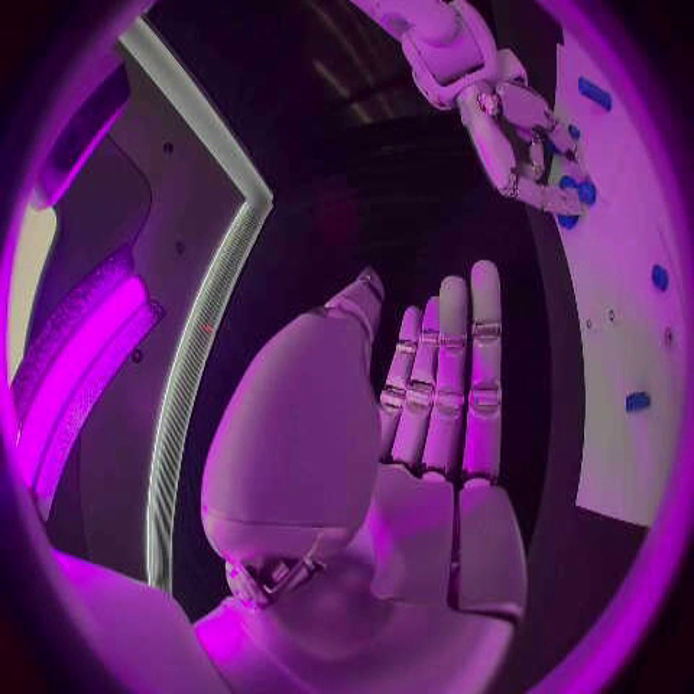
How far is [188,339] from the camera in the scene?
3.402 ft

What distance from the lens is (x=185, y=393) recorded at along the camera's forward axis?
99.7cm

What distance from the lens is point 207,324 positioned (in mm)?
1131

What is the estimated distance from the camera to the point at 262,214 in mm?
1454

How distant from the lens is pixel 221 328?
117.9 cm

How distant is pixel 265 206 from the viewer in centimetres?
148.0

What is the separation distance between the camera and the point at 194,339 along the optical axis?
106.5cm
